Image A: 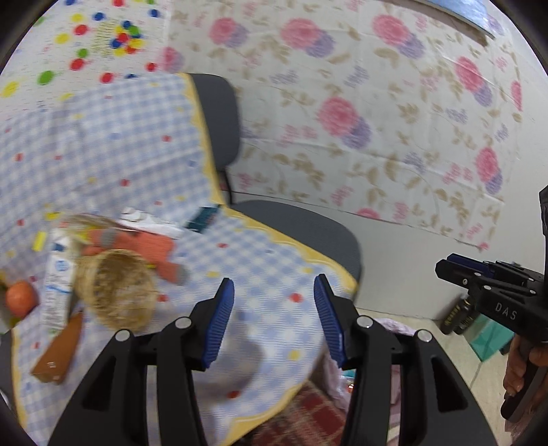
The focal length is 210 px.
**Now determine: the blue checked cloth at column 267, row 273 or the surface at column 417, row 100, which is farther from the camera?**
surface at column 417, row 100

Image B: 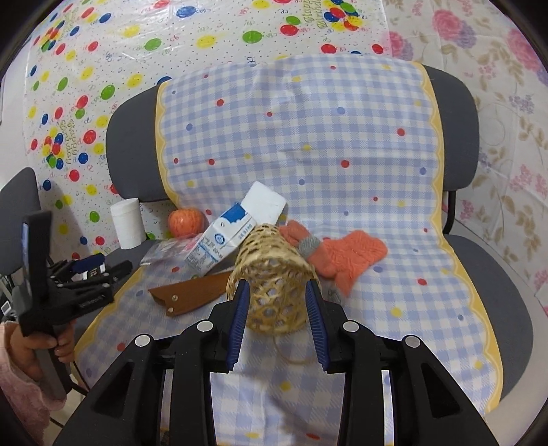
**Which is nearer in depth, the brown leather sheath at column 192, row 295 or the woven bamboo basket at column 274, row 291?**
woven bamboo basket

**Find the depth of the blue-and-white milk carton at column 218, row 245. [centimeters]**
24.9

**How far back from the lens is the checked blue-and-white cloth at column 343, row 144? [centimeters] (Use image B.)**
33.8

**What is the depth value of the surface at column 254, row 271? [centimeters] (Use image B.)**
17.9

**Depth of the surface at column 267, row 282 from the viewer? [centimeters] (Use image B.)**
18.6

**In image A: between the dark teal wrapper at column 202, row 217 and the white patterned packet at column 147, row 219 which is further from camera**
dark teal wrapper

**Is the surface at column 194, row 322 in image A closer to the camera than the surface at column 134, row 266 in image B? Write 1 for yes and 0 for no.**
1

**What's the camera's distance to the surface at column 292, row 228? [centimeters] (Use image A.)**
40.4

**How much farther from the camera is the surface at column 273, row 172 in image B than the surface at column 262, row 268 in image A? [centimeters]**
6.7

